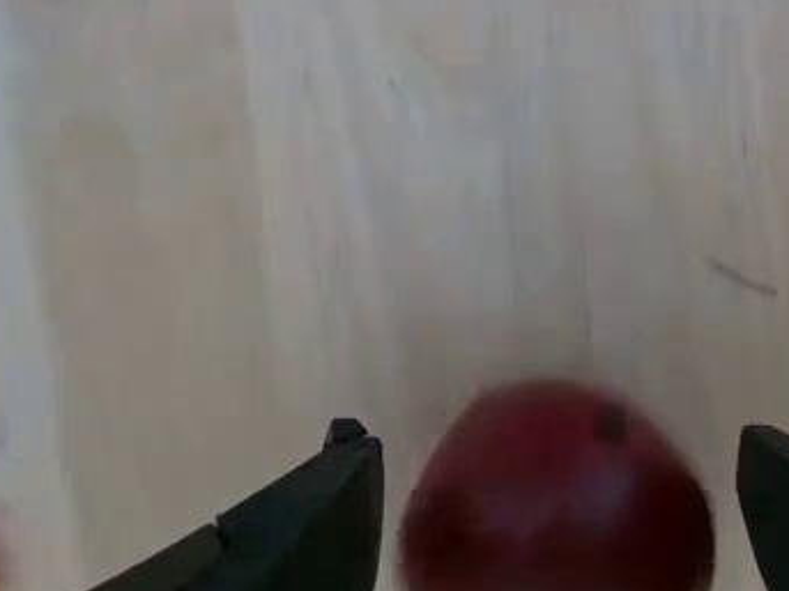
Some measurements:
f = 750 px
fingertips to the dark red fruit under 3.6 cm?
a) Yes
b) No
a
